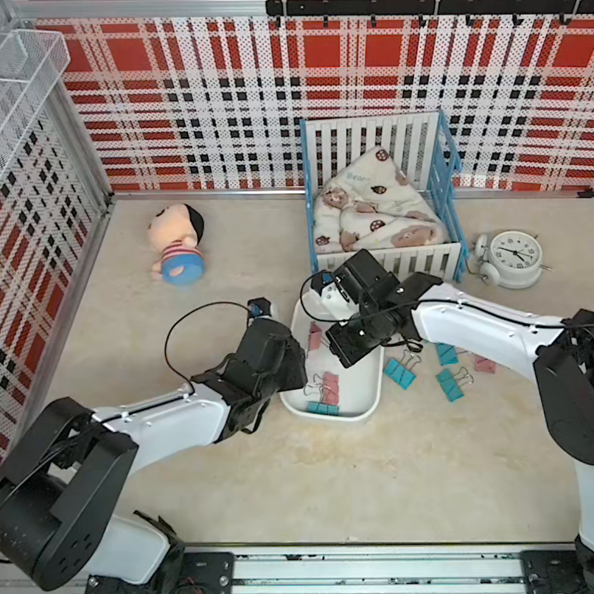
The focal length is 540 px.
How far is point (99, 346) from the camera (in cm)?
100.4
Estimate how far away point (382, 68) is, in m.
1.046
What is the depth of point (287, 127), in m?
1.159
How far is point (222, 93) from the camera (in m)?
1.090
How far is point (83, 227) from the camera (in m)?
1.212
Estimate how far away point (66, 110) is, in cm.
107.7
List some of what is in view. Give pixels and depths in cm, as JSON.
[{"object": "printed white blanket", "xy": [371, 205], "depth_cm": 118.5}, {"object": "white alarm clock", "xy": [508, 258], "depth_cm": 106.9}, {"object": "black hook rail", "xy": [567, 9], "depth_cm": 90.3}]
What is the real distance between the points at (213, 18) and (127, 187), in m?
0.496
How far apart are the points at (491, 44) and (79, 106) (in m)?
0.828
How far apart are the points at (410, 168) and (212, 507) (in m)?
0.767
